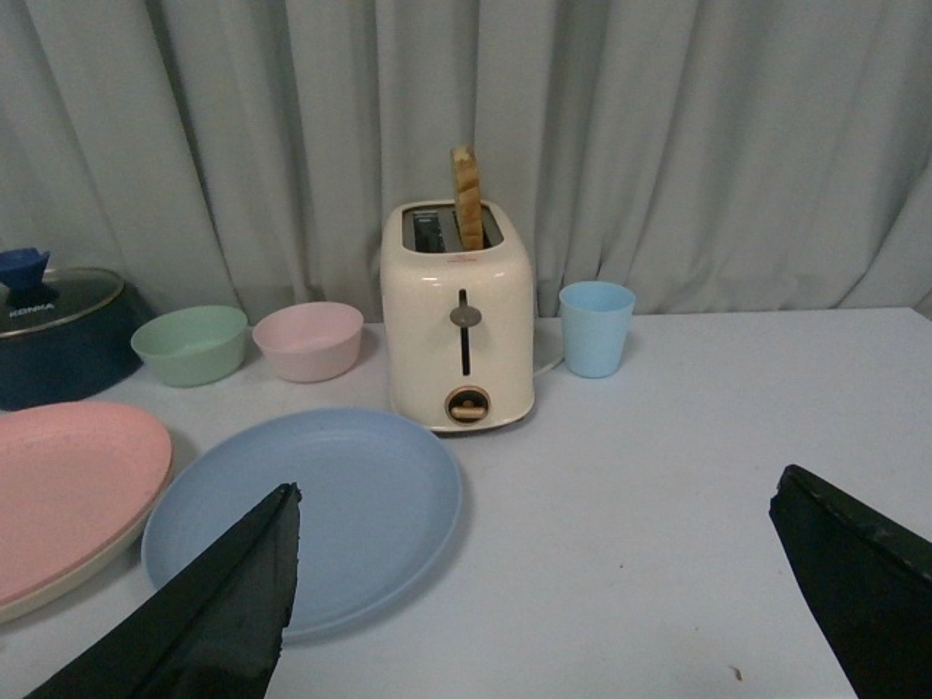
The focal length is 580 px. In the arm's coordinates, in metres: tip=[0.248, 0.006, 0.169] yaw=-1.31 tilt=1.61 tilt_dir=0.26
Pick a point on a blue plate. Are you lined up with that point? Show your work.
Blue plate: pixel (313, 510)
Going straight down, the gripper lands: below the image
Gap right in the image ~ -0.137 m
Gap up in the image ~ 0.266 m
Image right, in the arm's axes = (cos(yaw), sin(yaw)) = (cos(-1.31), sin(-1.31)) = (0.258, -0.966)
Image up, in the arm's axes = (-sin(yaw), cos(yaw)) = (0.966, 0.258)
Move = gap right * image right + gap up * image up = -0.137 * (0.258, -0.966) + 0.266 * (0.966, 0.258) = (0.222, 0.201) m
Goal = tip + move = (0.248, 0.006) + (0.222, 0.201) = (0.470, 0.207) m
Distance to move = sqrt(0.222**2 + 0.201**2) = 0.299 m
Lined up (within 0.02 m)? 0.299 >= 0.02, so no
